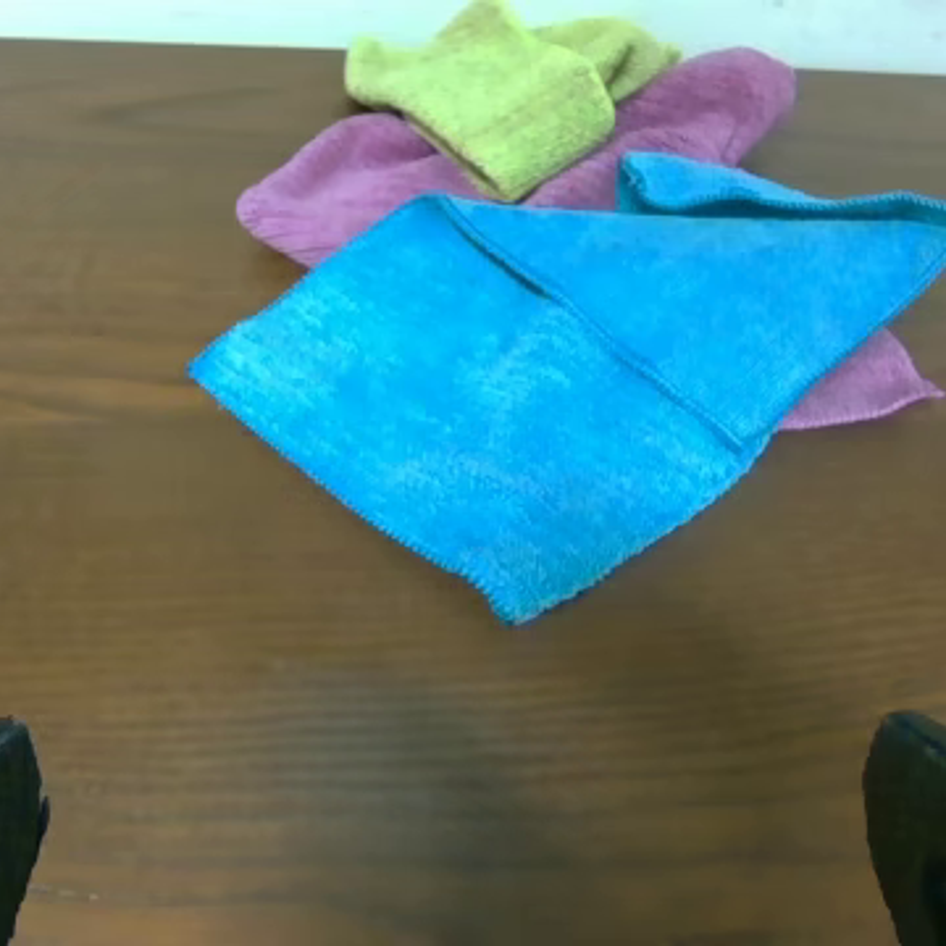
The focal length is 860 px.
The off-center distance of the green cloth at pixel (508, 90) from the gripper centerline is 1.2 inches to the right.
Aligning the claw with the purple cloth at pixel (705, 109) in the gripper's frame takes 5.4 inches to the right and 2.3 inches up.
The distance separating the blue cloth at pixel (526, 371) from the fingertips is 9.2 inches.
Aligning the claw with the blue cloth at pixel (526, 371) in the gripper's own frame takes 1.2 inches to the right and 1.1 inches down.
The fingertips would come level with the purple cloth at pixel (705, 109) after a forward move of 16.2 inches.
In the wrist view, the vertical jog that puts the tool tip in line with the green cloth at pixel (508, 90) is 2.6 inches up.
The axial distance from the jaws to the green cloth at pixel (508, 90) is 14.9 inches.
